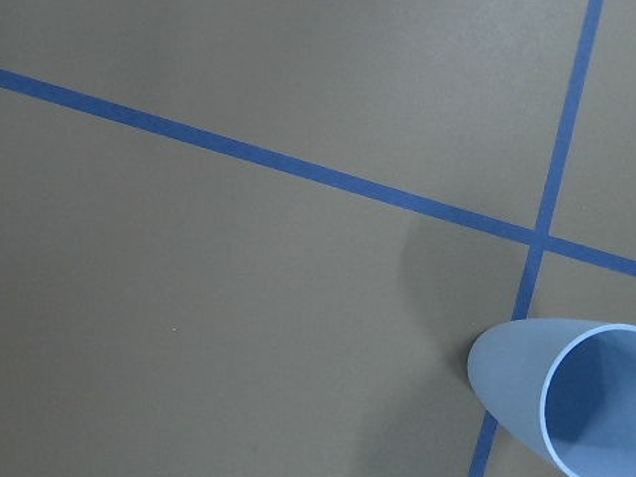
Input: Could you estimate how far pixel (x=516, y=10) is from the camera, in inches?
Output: 16.3 inches
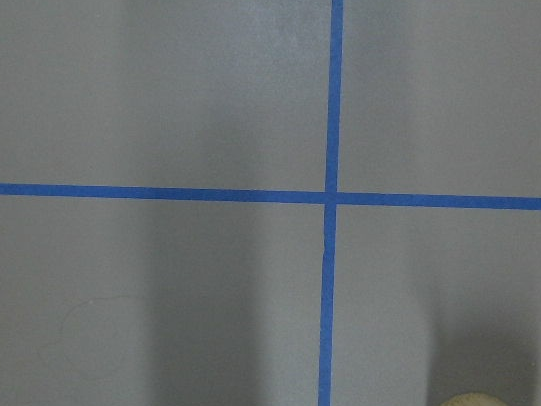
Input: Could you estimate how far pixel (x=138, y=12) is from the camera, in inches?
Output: 15.9 inches
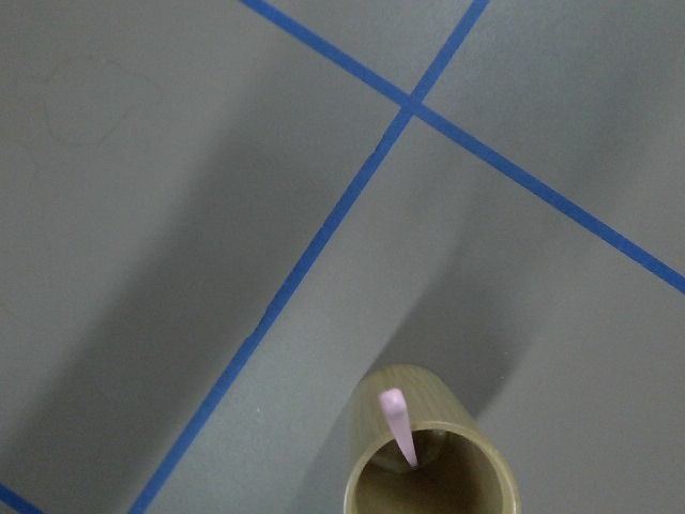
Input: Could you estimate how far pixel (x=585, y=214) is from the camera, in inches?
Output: 14.0 inches
